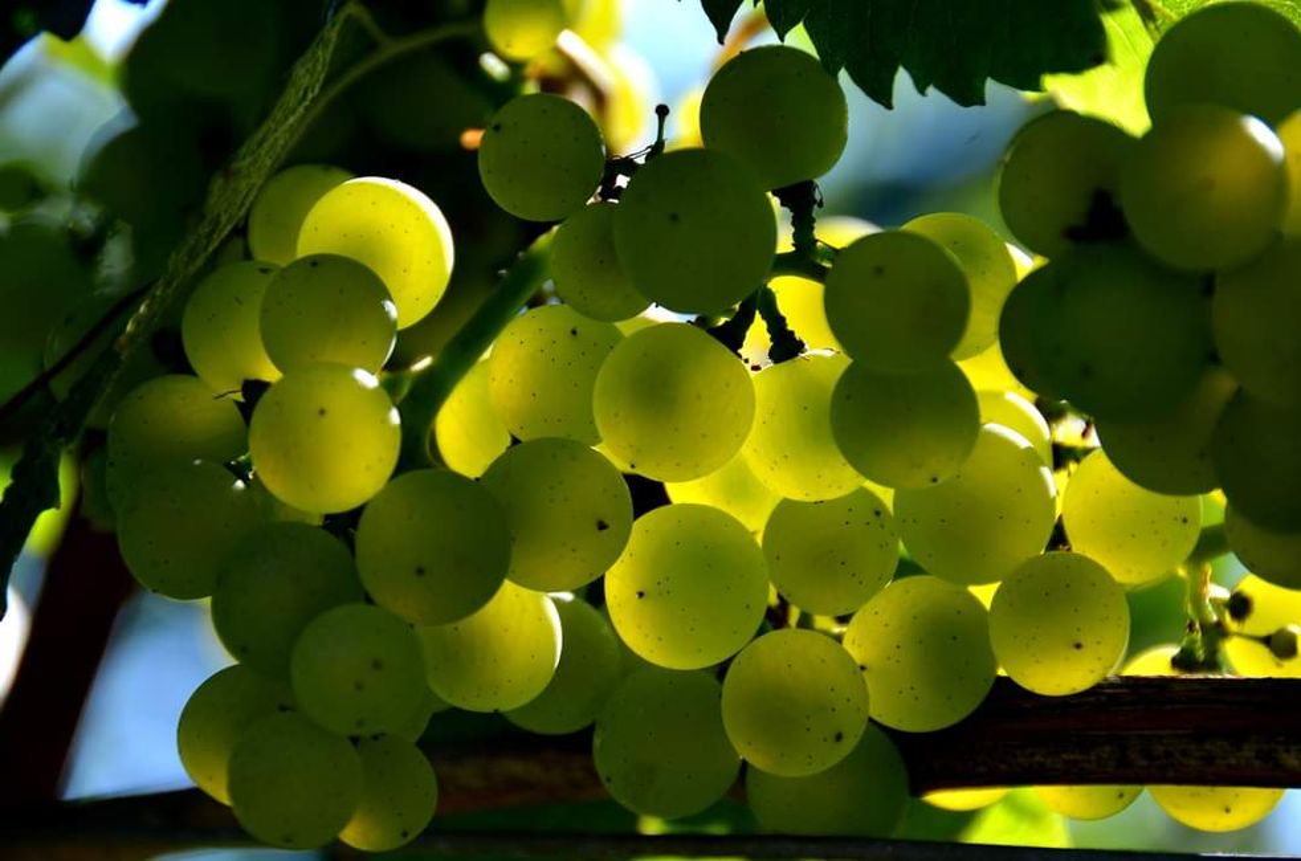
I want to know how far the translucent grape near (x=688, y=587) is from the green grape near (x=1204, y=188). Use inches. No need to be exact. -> 3 inches
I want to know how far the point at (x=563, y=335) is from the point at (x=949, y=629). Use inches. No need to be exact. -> 2 inches
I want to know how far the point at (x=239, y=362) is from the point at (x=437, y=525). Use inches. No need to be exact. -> 2 inches
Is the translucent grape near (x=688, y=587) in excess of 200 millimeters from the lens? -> yes
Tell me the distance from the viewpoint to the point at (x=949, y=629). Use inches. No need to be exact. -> 11 inches
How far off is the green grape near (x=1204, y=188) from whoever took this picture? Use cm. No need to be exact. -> 23 centimeters
